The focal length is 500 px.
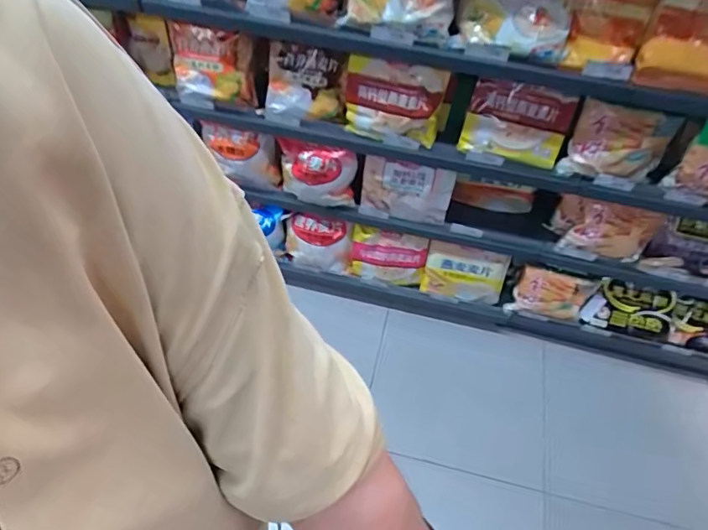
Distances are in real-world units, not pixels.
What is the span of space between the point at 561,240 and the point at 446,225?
369 millimetres

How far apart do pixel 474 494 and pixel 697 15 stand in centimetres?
144.5

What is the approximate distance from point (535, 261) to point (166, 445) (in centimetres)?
162.0

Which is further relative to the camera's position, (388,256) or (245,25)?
(388,256)

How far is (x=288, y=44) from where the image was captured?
1333 millimetres

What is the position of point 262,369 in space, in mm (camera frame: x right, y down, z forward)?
(-51, 58, 277)

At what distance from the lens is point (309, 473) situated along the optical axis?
31.3 cm

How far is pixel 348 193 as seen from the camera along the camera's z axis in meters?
1.668

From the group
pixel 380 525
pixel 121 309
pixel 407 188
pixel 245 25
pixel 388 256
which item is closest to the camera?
pixel 121 309

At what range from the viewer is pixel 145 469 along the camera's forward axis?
257 mm

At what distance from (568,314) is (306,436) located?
1685mm

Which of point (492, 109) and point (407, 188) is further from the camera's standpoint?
point (407, 188)

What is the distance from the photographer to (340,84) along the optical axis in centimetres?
142.3

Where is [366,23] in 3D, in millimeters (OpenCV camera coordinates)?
(29, -579, 1201)

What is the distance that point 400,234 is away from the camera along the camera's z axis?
5.753 ft

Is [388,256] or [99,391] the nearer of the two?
[99,391]

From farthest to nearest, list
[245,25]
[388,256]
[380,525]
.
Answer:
1. [388,256]
2. [245,25]
3. [380,525]

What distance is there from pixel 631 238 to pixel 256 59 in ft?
4.120

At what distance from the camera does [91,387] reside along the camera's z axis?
0.218 m

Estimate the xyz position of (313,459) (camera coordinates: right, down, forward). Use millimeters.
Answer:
(-25, 121, 310)

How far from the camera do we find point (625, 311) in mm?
1780

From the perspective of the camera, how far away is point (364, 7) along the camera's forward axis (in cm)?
116.1

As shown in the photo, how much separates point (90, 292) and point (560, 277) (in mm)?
1705
